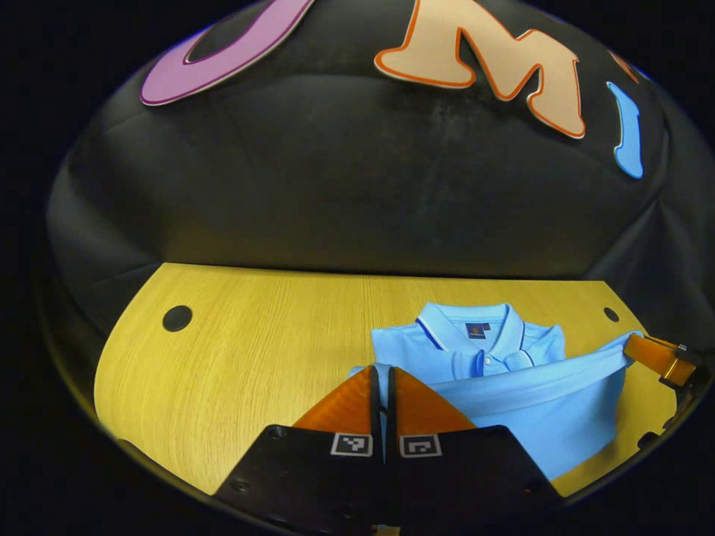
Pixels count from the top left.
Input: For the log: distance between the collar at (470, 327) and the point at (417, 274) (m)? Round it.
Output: 0.13
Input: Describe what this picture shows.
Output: A gripper with orange fingers is in front of a light blue polo shirt on a yellow wood-grain table, with another gripper holding part of the shirt at the right and colourful letters on a black backdrop behind.
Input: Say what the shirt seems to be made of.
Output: Knitted fabric, perhaps cotton.
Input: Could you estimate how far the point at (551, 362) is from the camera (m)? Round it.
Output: 0.21
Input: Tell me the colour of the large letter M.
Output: The letter M is peach with an orange edge.
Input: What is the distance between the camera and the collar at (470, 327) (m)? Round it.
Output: 0.29
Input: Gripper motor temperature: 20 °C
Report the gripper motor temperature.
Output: The gripper motor temperature is 20 °C.
